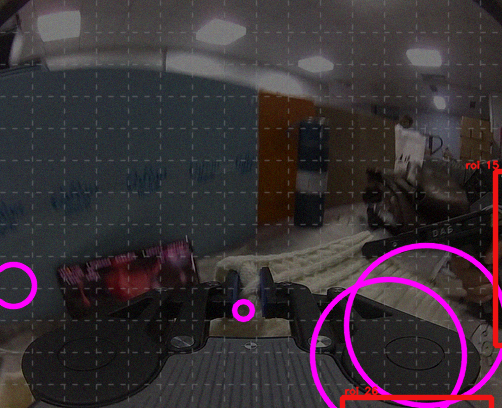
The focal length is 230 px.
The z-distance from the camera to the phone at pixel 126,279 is 21.8 cm.
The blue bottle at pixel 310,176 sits 45.7 cm from the camera.
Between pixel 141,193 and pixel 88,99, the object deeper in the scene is pixel 141,193.
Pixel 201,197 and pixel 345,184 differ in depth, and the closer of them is pixel 201,197.
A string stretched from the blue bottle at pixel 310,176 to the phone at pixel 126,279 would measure 37.8 cm.
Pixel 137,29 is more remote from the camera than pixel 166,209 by 194.4 cm.
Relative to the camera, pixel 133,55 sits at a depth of 280.5 cm.
